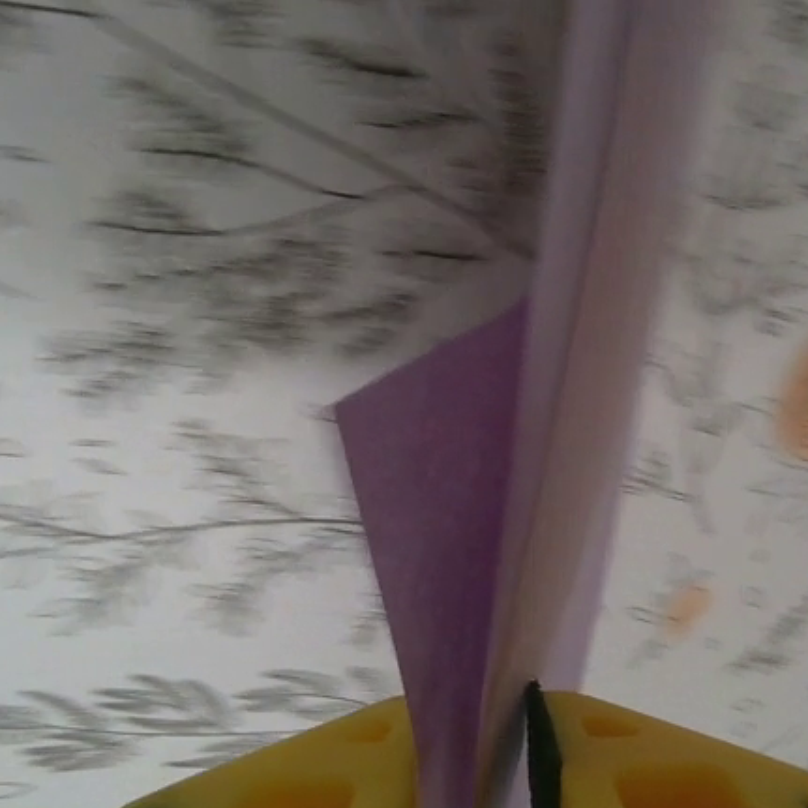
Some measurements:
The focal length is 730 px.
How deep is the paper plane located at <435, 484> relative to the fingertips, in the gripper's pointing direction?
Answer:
0.061 m or so.
